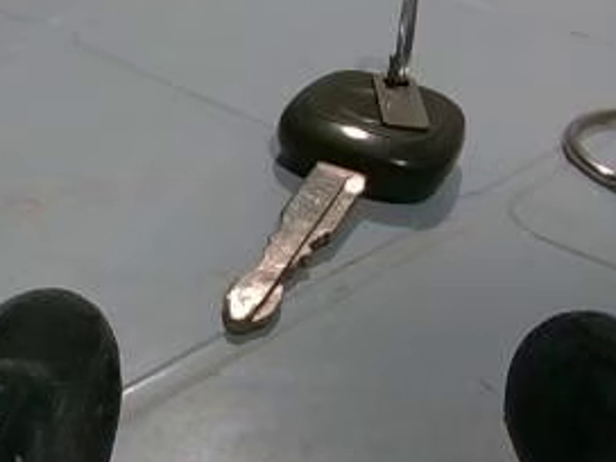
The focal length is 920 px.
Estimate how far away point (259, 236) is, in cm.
17.1
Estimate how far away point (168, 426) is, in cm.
12.9
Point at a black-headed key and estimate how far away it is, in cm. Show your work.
Pixel: (377, 137)
Edge pixels: (285, 111), (388, 201)
Span in pixels = sqrt((388 - 285)^2 + (201 - 111)^2) = 137 px
Real span ≈ 2.8 cm
Depth = focal length * real span / span in pixels = 920 * 2.8 / 137 = 18.8 cm
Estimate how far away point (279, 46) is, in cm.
24.9
